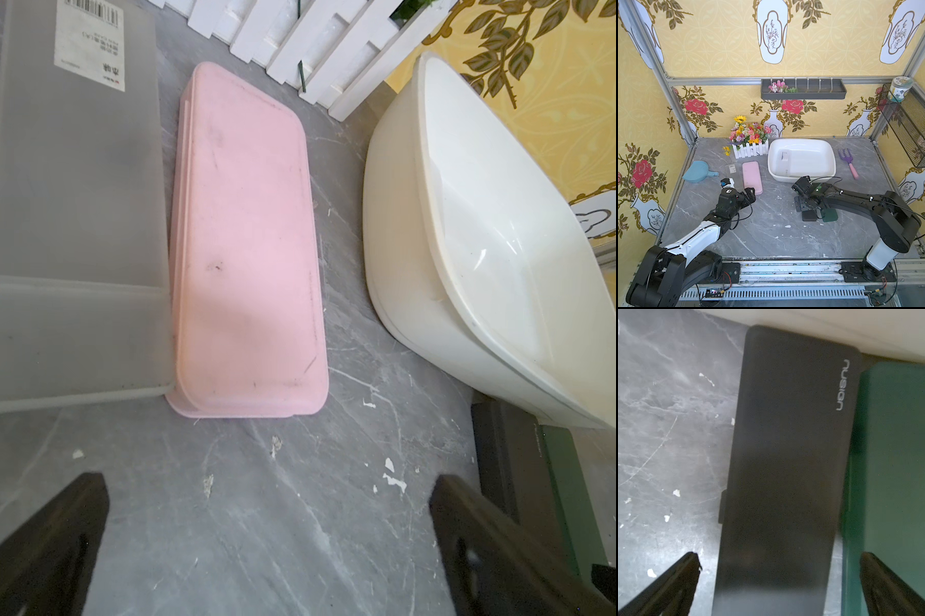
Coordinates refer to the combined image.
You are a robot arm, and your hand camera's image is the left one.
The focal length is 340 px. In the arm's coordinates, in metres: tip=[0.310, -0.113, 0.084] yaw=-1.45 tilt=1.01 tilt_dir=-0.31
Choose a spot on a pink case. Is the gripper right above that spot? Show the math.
Pink case: pixel (248, 241)
Where the gripper would land: (165, 479)
Error right in the picture ≈ 0.024 m
Error up in the picture ≈ 0.112 m
Picture right, in the arm's axes = (cos(yaw), sin(yaw)) = (cos(-1.45), sin(-1.45)) = (0.121, -0.993)
Picture up, in the arm's axes = (-sin(yaw), cos(yaw)) = (0.993, 0.121)
Move = error right × picture right + error up × picture up = 0.024 × (0.121, -0.993) + 0.112 × (0.993, 0.121) = (0.114, -0.010) m
Goal = tip + move = (0.310, -0.113) + (0.114, -0.010) = (0.424, -0.123) m
Length of the move = √(0.114² + (-0.010)²) = 0.114 m
Lined up (within 0.02 m)? 0.114 ≥ 0.02, so no
